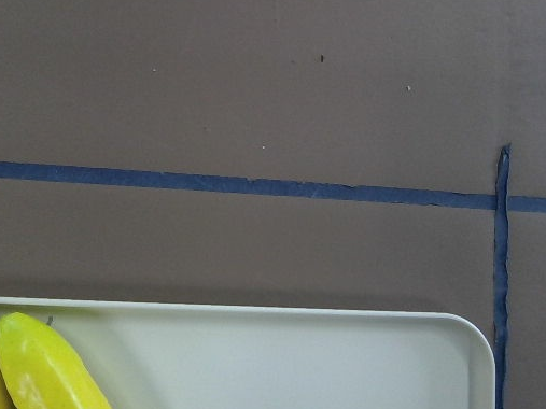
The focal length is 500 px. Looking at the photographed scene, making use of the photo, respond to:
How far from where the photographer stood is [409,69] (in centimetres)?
33.1

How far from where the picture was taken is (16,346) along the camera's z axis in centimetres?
26.0

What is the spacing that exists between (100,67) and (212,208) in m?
0.11

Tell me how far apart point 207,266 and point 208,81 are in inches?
4.54

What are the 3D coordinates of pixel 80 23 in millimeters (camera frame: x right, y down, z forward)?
(-119, -112, 304)

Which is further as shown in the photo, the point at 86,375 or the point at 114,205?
the point at 114,205

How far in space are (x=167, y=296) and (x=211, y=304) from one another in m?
0.03

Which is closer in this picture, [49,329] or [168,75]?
[49,329]

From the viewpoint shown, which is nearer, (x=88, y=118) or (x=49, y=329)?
(x=49, y=329)

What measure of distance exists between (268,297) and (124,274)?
0.09 m

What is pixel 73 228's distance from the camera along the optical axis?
0.30m

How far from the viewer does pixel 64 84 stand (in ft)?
0.98

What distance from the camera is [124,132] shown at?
0.995ft

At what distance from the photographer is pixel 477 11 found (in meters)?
0.34

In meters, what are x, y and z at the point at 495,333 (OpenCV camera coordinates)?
(0.144, 0.083, 0.327)

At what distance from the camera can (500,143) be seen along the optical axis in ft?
1.10

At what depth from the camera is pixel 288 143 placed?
31.7cm

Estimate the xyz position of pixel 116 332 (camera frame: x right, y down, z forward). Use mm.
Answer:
(-92, 75, 294)

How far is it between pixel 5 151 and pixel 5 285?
0.08 m

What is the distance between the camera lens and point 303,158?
317 mm

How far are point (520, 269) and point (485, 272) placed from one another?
25 mm
